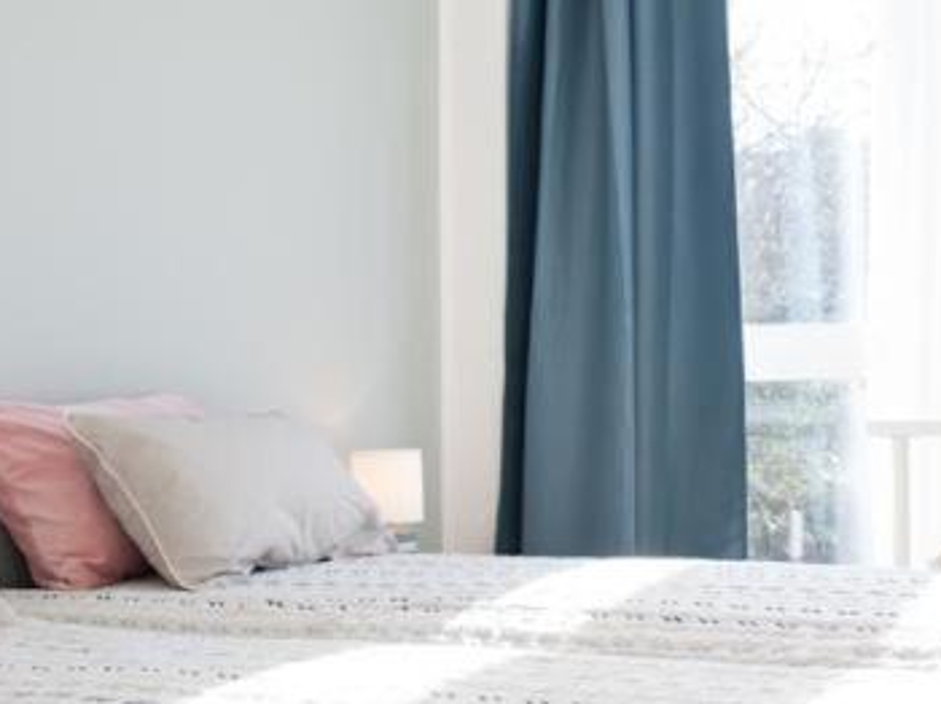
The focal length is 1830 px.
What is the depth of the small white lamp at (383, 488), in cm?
375.0
